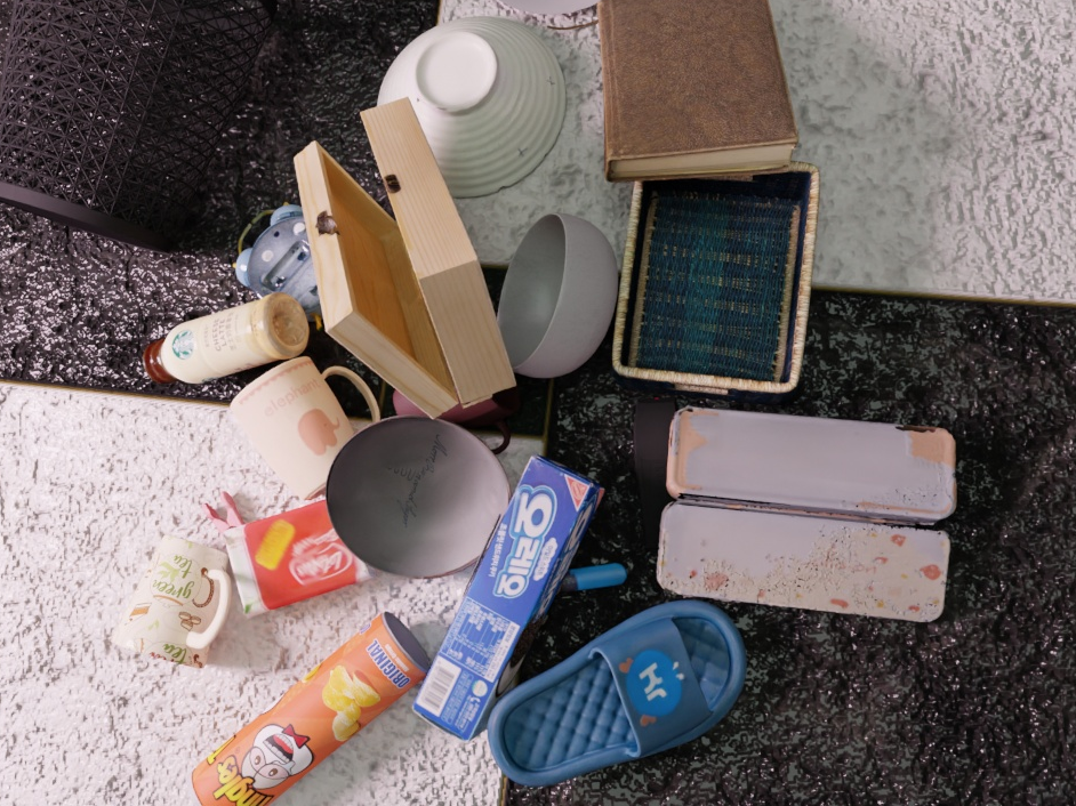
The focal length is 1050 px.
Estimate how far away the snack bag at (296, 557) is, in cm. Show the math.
Edge pixels: (242, 609), (368, 568)
True size: about 11.3 cm
Apparent size = sqrt((368 - 242)^2 + (609 - 568)^2) = 133 px
Depth = focal length * true size / apparent size = 1050 * 11.3 / 133 = 89.2 cm
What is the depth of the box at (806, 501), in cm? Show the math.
Edge pixels: (660, 514), (950, 541)
True size: about 22.7 cm
Apparent size = sqrt((950 - 660)^2 + (541 - 514)^2) = 291 px
Depth = focal length * true size / apparent size = 1050 * 22.7 / 291 = 81.9 cm
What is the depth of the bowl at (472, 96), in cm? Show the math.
Edge pixels: (418, 35), (530, 173)
True size: about 15.7 cm
Apparent size = sqrt((530 - 418)^2 + (173 - 35)^2) = 178 px
Depth = focal length * true size / apparent size = 1050 * 15.7 / 178 = 92.6 cm
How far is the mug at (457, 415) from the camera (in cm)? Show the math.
Edge pixels: (392, 406), (520, 403)
True size: about 10.7 cm
Apparent size = sqrt((520 - 392)^2 + (406 - 403)^2) = 128 px
Depth = focal length * true size / apparent size = 1050 * 10.7 / 128 = 87.8 cm
